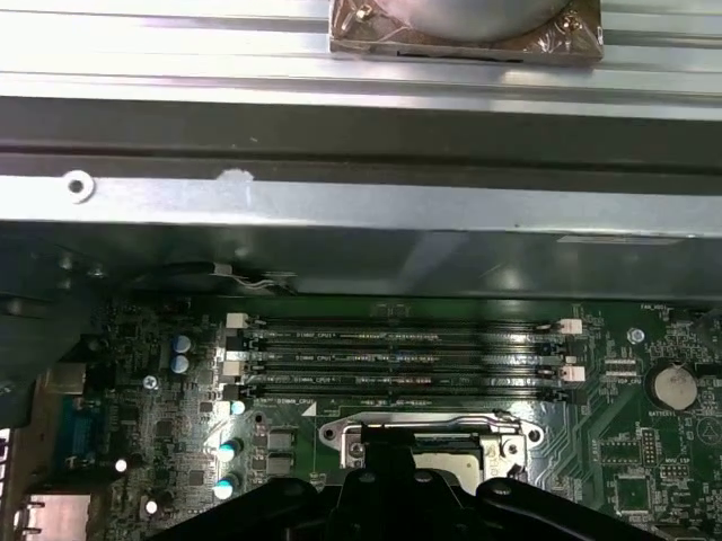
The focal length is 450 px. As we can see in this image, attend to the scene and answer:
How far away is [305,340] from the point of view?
0.691 ft

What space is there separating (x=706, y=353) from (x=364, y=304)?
0.170 meters

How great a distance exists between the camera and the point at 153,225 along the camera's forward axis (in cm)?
6.7

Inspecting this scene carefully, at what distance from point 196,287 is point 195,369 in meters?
0.040

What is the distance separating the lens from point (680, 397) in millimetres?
207

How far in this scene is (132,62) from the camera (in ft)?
0.827

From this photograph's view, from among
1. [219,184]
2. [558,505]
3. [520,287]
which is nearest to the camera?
[219,184]

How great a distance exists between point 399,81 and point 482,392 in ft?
0.591

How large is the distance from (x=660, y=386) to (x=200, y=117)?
230 mm

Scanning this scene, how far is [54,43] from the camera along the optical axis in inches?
9.95

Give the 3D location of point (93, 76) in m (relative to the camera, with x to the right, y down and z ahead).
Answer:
(-0.150, -0.113, 0.249)

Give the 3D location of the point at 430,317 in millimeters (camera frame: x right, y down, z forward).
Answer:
(34, 19, 215)

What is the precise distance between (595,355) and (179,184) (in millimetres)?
212

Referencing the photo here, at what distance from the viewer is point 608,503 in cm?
20.5

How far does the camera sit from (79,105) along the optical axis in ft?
0.217

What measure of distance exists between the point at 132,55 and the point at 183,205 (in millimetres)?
244

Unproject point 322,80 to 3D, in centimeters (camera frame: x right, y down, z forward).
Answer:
(-2.1, -11.4, 25.8)

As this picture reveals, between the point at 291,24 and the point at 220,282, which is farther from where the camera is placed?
the point at 291,24

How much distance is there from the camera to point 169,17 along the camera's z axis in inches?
10.30

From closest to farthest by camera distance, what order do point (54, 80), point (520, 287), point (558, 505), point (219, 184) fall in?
point (219, 184) < point (558, 505) < point (520, 287) < point (54, 80)

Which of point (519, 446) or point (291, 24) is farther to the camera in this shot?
point (291, 24)

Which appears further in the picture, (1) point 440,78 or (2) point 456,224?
(1) point 440,78

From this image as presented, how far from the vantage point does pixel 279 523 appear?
0.327 feet
